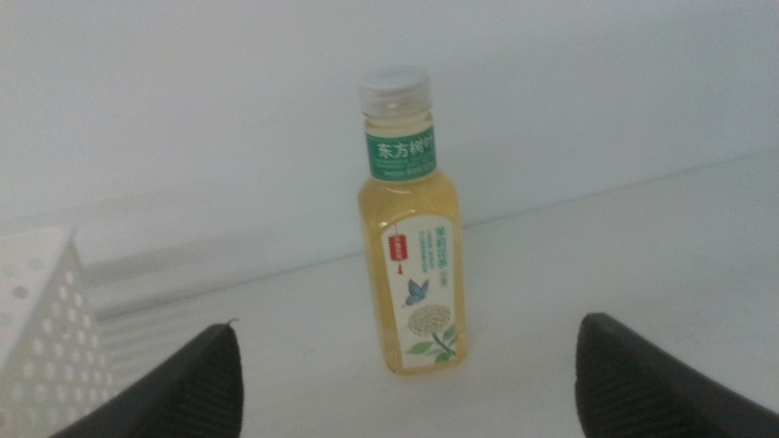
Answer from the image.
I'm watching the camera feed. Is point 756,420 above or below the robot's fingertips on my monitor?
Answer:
Below.
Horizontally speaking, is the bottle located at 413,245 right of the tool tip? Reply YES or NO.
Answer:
YES.
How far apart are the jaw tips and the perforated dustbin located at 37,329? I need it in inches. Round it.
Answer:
About 10 in.
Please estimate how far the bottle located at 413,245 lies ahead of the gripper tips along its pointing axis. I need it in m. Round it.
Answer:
About 0.21 m.
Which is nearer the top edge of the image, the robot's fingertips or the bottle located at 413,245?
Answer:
The bottle located at 413,245.
